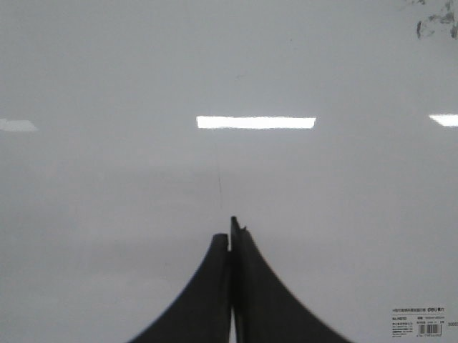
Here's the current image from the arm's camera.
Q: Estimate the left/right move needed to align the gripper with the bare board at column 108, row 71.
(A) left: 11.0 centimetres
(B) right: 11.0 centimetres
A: (A) left: 11.0 centimetres
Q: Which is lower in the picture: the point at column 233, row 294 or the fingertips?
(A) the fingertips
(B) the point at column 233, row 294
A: (B) the point at column 233, row 294
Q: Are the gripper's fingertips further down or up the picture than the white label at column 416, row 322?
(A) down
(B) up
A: (B) up
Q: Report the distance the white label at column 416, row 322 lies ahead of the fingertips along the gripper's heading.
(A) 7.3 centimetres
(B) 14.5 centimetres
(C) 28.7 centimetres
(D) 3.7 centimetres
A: (B) 14.5 centimetres
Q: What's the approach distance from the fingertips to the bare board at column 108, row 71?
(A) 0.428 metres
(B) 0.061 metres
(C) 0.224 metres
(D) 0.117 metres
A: (C) 0.224 metres
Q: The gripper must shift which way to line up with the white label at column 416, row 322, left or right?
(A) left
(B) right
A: (B) right
